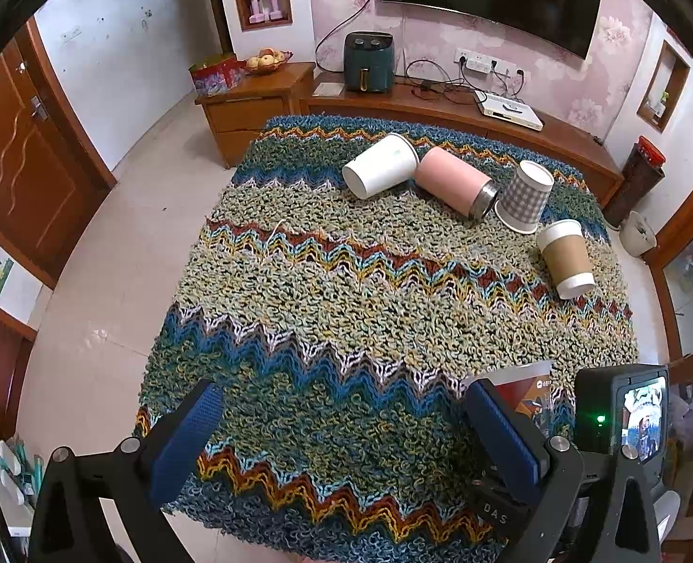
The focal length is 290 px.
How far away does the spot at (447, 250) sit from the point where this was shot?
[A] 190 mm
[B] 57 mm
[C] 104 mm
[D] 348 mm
D
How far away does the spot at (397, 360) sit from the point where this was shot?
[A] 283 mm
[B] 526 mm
A
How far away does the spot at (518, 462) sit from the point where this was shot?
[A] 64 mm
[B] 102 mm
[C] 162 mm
A
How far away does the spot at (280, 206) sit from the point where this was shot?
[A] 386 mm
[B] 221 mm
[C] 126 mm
A
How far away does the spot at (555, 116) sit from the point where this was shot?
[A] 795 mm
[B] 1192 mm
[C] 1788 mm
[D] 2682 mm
B
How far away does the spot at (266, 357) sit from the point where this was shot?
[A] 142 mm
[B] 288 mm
B
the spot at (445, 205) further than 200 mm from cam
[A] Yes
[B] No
A
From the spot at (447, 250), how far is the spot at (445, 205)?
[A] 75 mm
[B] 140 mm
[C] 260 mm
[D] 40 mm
A
